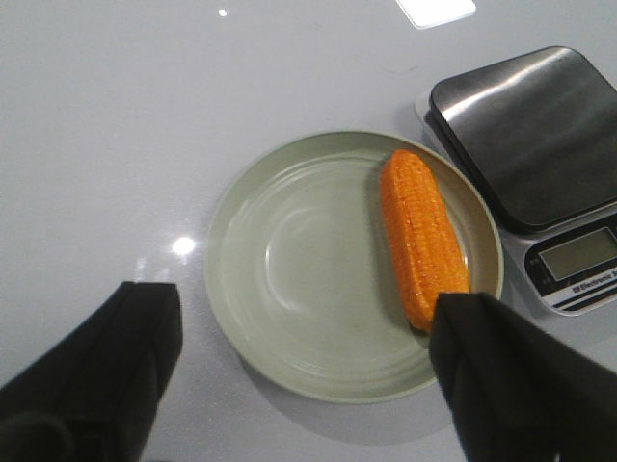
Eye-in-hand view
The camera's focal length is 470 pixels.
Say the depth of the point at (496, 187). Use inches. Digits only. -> 12.9
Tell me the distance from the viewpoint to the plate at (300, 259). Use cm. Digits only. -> 33.7
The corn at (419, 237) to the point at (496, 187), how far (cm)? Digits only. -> 7.2
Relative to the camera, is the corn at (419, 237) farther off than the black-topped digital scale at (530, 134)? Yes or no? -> No
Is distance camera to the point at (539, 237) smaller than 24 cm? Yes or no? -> No
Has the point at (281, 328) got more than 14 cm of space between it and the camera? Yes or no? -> Yes
